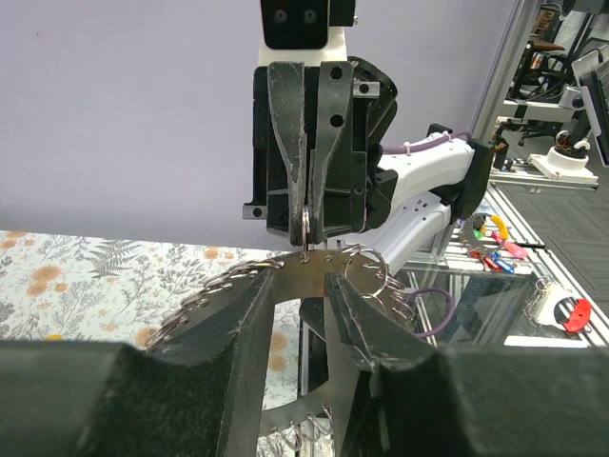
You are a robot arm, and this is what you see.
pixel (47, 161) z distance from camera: 73.7 cm
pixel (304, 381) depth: 54.8 cm
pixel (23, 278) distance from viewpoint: 66.8 cm
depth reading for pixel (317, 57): 23.1 cm
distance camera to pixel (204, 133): 70.6 cm
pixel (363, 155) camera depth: 22.8 cm
